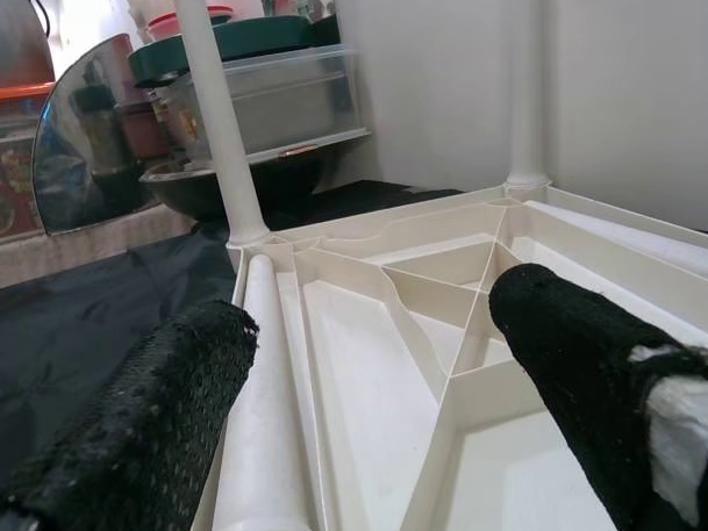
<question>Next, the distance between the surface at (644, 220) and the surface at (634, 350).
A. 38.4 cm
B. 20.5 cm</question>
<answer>A. 38.4 cm</answer>
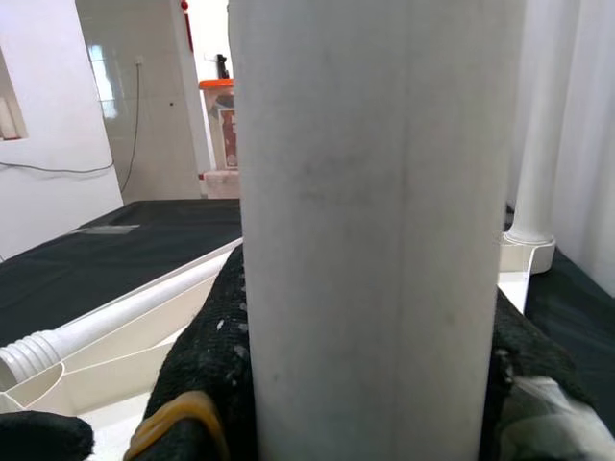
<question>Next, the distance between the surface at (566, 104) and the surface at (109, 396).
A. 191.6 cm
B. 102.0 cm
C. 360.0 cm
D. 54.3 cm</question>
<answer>D. 54.3 cm</answer>
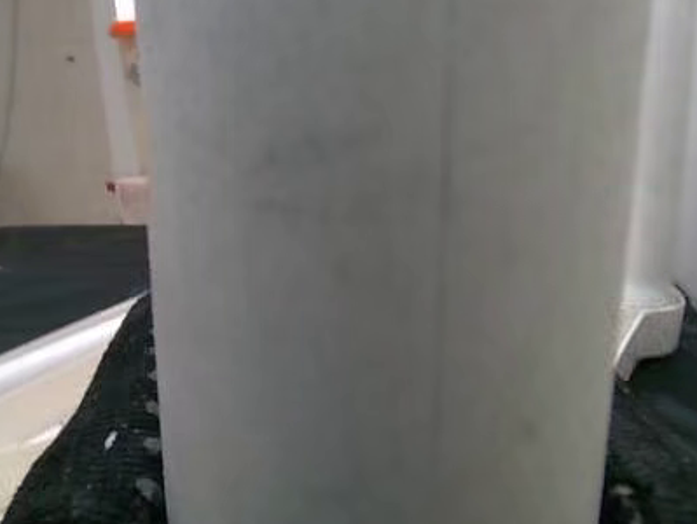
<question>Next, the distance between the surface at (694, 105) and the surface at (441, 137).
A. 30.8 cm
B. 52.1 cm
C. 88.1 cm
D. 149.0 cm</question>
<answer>B. 52.1 cm</answer>
